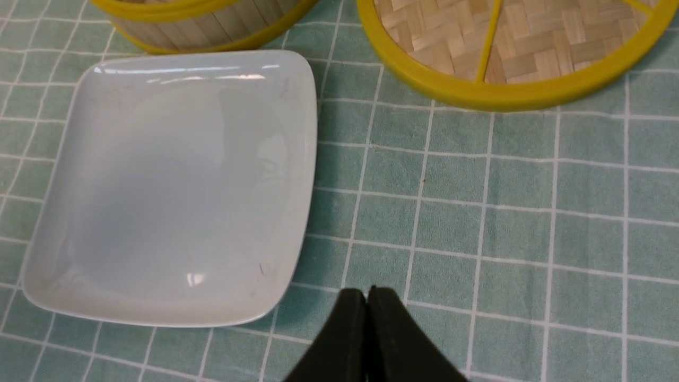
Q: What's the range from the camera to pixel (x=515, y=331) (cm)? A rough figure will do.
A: roughly 32 centimetres
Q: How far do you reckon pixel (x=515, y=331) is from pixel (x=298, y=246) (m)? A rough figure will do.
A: roughly 0.16 metres
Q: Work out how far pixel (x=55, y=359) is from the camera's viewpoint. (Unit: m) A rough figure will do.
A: roughly 0.39 metres
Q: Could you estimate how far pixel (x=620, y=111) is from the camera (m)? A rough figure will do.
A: roughly 0.36 metres
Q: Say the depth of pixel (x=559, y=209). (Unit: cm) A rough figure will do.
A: roughly 34 centimetres
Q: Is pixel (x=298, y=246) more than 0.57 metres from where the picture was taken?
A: nope
